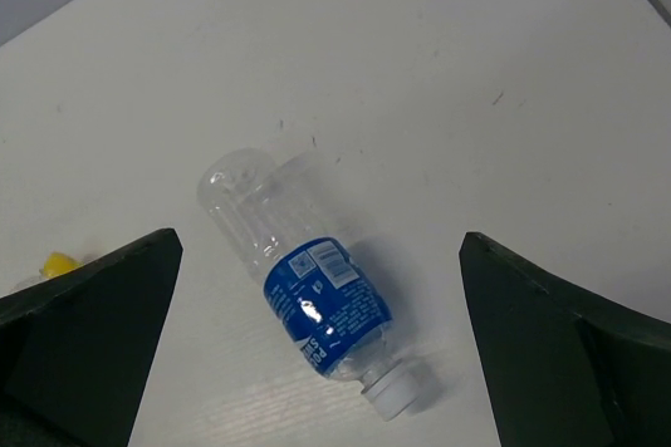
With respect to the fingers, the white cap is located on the right.
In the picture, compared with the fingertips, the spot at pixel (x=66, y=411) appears lower.
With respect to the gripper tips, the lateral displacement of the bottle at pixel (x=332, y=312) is 0.003 metres to the right.
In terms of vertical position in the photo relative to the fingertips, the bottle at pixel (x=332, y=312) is further down.
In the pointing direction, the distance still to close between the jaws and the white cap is 0.010 metres.
